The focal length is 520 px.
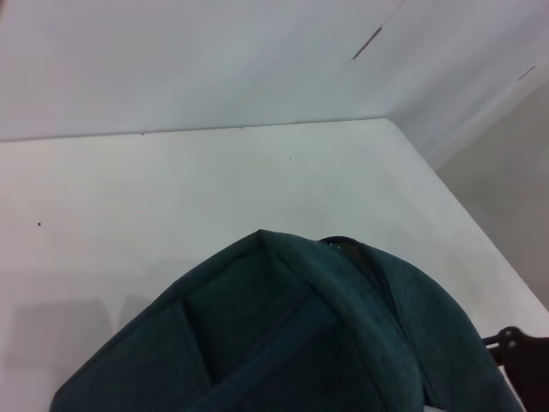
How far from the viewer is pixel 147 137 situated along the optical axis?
45.2 cm

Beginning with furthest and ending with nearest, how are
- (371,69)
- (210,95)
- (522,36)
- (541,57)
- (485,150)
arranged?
(485,150) > (541,57) > (522,36) > (371,69) > (210,95)

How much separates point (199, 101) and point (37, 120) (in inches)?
5.50

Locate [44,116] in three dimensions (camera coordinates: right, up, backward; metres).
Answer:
(-0.154, 0.063, -0.361)

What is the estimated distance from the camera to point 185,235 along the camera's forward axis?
41.2 centimetres

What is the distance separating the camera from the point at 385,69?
2.028ft

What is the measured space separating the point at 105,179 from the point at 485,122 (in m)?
1.052

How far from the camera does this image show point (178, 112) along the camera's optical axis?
451mm

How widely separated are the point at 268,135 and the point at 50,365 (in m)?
0.347

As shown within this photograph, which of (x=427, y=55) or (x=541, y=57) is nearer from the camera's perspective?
(x=427, y=55)

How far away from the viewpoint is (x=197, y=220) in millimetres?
430

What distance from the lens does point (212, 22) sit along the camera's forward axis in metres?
0.369

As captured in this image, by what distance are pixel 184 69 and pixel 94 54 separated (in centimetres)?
8.0

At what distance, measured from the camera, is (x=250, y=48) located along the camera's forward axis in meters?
0.423

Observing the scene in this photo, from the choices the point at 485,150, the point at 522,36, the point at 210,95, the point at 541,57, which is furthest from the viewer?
the point at 485,150

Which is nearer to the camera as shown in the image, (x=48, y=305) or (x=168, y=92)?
(x=48, y=305)

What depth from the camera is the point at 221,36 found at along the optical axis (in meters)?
0.389

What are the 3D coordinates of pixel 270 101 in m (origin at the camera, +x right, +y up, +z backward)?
(0.002, 0.108, -0.528)

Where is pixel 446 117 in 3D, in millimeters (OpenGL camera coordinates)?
(333, 171, -987)

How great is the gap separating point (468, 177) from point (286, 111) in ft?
3.049

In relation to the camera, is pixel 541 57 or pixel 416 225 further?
pixel 541 57

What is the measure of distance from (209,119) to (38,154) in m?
0.169

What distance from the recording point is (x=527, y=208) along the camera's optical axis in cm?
131.4
